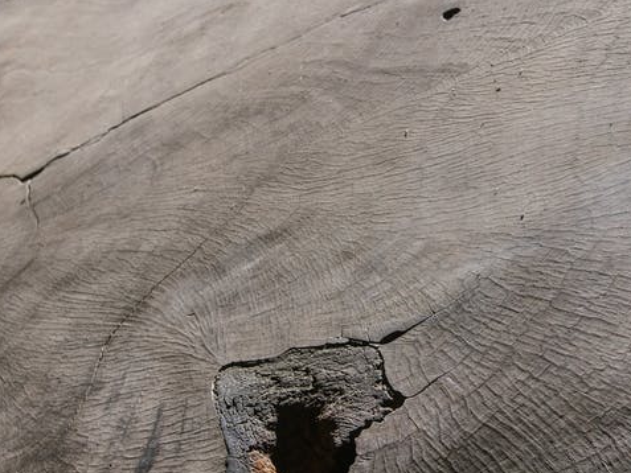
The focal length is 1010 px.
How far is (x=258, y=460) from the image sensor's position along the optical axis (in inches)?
40.0

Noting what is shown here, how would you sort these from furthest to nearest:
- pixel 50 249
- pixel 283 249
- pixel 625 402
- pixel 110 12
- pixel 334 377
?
pixel 110 12
pixel 50 249
pixel 283 249
pixel 334 377
pixel 625 402

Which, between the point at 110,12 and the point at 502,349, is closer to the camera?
the point at 502,349

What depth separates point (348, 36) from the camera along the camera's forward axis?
1.57 metres

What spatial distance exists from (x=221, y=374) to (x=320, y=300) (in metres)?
0.13

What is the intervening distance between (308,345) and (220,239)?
0.28m

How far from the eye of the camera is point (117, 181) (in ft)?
5.08

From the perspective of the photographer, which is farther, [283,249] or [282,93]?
[282,93]

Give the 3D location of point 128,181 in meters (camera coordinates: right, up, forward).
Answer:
(-0.27, 0.08, 1.53)

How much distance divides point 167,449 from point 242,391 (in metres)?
0.09

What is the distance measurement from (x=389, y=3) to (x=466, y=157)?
0.50m

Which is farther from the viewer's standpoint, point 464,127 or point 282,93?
point 282,93

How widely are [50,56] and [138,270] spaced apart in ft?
3.39

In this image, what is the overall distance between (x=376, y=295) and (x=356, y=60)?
542mm

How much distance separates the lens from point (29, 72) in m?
2.18

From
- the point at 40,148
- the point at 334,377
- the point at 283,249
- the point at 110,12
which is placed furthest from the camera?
the point at 110,12

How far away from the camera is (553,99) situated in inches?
47.2

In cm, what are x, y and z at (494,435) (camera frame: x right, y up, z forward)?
(16, -17, 87)

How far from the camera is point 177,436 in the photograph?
1068 millimetres

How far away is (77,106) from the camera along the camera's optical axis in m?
1.88

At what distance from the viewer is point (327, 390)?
102cm

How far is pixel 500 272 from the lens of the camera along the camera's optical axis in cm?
100

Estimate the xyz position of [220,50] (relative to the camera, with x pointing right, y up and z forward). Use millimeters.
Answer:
(-163, 323, 1772)
